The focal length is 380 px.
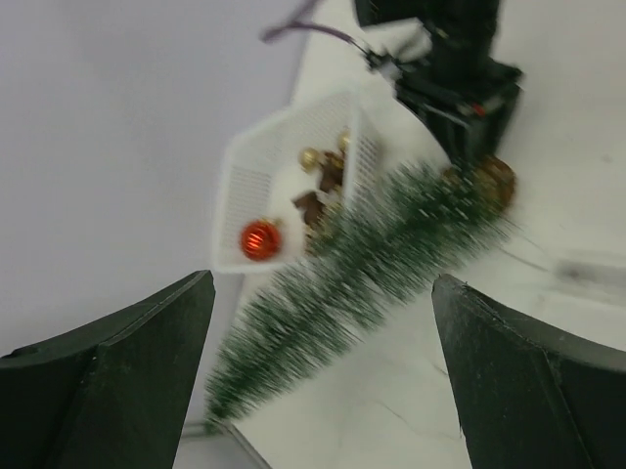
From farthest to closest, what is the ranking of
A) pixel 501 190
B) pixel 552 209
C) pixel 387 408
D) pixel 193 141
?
pixel 193 141, pixel 387 408, pixel 552 209, pixel 501 190

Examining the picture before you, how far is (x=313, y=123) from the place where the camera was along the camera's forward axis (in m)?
0.633

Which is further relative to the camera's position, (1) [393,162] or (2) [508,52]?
(1) [393,162]

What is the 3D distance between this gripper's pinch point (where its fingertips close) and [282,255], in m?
0.575

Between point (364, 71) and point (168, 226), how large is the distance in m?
0.449

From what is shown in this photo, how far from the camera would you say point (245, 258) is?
71.7 centimetres

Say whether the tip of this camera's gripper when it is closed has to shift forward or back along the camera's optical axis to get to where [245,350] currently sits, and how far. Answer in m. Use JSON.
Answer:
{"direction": "forward", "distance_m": 0.202}

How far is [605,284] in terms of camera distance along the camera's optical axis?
0.347 m

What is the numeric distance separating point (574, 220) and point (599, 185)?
3.9 centimetres

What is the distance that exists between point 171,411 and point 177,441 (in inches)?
0.51

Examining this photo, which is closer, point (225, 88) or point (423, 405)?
point (423, 405)

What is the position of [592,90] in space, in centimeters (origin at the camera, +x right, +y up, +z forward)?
(28.2, 14.9, 38.8)

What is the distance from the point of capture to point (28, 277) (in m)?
0.584

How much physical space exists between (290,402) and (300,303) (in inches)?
14.02

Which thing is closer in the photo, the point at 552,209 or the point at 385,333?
the point at 552,209

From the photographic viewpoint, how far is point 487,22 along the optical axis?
1.004 feet

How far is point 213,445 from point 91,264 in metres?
0.436

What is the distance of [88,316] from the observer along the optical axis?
2.112 ft

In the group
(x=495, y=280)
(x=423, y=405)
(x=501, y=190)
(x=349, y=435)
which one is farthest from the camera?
(x=349, y=435)

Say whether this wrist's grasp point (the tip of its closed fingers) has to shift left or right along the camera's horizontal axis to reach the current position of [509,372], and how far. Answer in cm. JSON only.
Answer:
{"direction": "right", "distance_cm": 4.3}

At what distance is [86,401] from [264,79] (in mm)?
797

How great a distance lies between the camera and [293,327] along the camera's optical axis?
0.342 metres

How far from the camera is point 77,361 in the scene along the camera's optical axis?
0.069 m

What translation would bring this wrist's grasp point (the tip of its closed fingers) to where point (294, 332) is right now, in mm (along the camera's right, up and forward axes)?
(-22, -68, 192)

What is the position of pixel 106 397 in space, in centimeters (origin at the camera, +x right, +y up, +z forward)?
(-4.4, -3.3, 7.8)

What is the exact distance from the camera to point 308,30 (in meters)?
0.829

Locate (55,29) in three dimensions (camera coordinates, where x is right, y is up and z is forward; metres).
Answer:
(-0.390, 0.305, 0.561)
